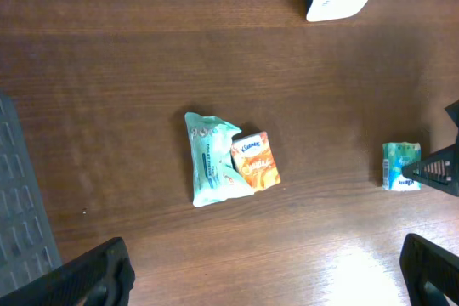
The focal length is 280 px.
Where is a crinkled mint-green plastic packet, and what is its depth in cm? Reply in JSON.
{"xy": [219, 183], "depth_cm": 35.5}
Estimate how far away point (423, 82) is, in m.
0.463
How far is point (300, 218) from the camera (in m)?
0.425
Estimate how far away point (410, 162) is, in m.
0.425
